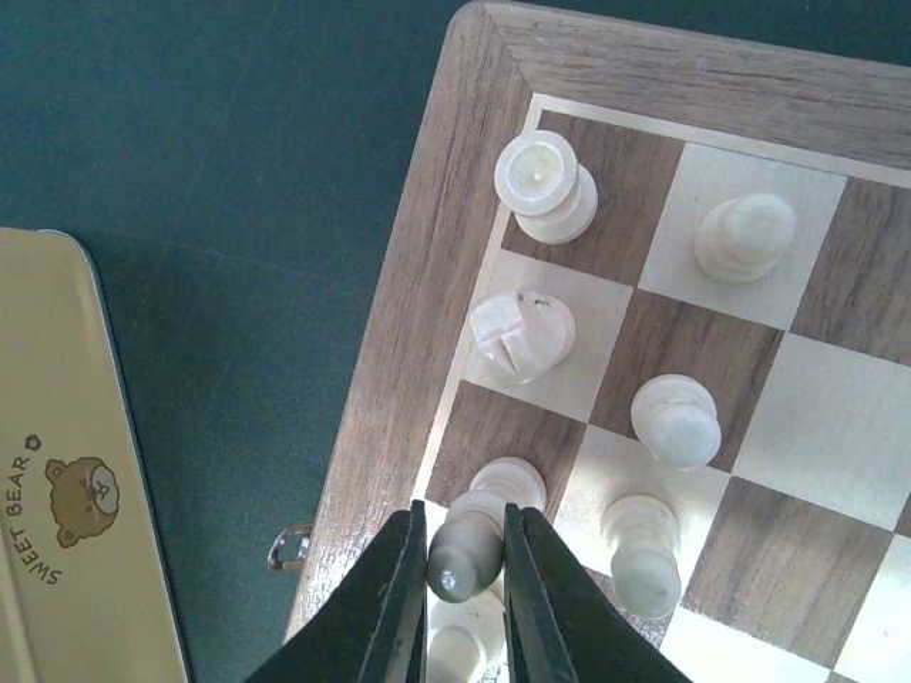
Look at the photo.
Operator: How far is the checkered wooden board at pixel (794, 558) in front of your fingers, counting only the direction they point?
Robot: Depth-wise, along the approach, the checkered wooden board at pixel (794, 558) lies in front of the fingers by 1.0 cm.
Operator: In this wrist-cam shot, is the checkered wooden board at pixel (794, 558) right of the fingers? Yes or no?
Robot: yes
